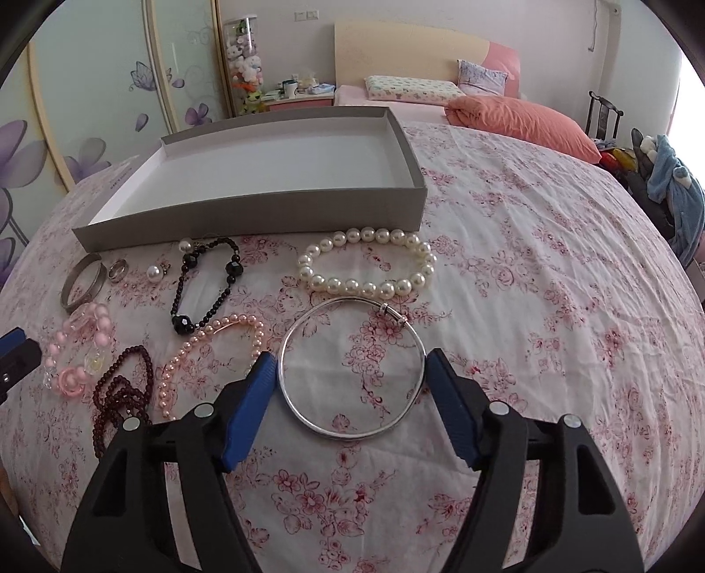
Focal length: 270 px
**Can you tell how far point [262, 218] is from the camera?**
It's roughly 165 mm from the lens.

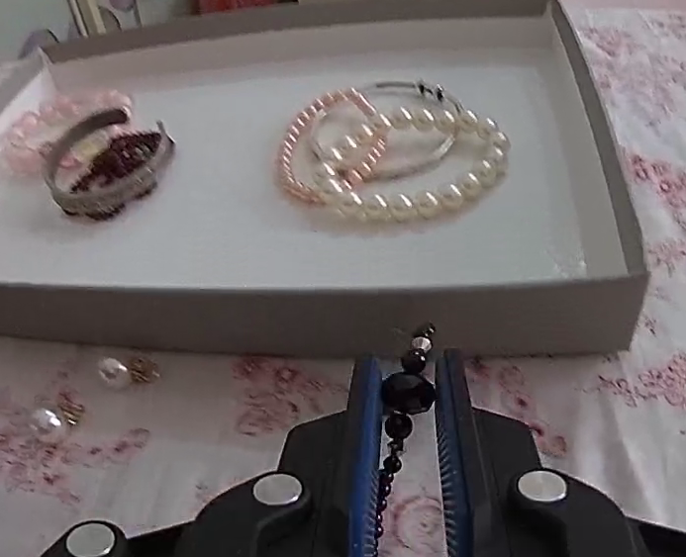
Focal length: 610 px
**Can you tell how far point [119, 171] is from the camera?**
It's roughly 267 mm from the lens.

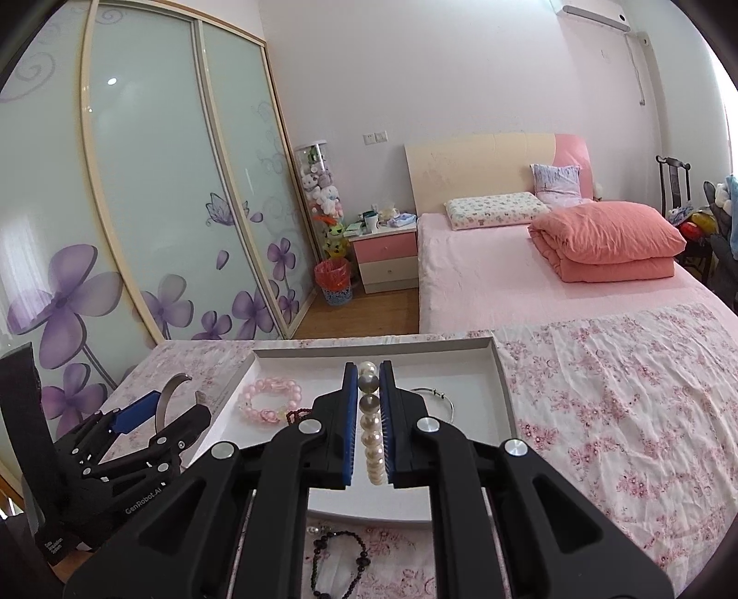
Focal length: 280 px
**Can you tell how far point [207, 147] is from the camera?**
It's roughly 1152 mm from the lens.

